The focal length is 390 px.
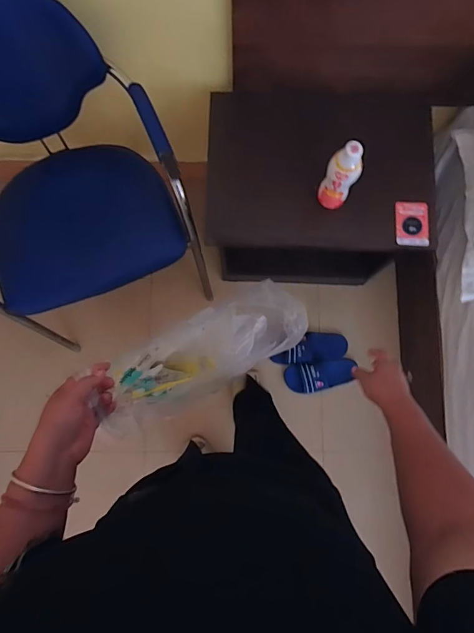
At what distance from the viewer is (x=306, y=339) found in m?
1.28

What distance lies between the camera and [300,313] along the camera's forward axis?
72.0 centimetres

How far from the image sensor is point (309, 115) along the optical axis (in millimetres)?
854

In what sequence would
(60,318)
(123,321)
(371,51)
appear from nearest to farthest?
1. (371,51)
2. (60,318)
3. (123,321)

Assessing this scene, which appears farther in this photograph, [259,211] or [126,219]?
[126,219]

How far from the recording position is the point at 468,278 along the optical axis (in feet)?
3.13

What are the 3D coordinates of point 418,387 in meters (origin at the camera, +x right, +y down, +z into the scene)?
(0.567, 0.223, 1.226)

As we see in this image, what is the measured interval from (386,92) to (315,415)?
0.94 m

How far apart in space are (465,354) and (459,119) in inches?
24.46

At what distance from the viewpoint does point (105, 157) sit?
1016 millimetres

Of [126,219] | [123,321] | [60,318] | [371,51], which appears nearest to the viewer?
[371,51]

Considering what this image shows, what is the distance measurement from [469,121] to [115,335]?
3.985 feet

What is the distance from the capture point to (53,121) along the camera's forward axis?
0.97 m

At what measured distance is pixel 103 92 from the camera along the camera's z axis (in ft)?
3.36

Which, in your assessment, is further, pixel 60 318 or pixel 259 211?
pixel 60 318

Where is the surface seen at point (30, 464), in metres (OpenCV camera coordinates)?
(-0.217, 0.155, 0.414)

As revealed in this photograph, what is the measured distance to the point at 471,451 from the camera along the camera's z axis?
96.4 centimetres

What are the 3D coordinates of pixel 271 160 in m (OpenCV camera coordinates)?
(0.078, -0.354, 0.891)

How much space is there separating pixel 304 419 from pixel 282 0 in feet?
3.62

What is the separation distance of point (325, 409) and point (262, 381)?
22.9cm

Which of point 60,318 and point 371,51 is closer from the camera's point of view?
point 371,51

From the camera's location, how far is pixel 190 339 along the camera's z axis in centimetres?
88.7

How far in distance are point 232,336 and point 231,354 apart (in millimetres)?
39
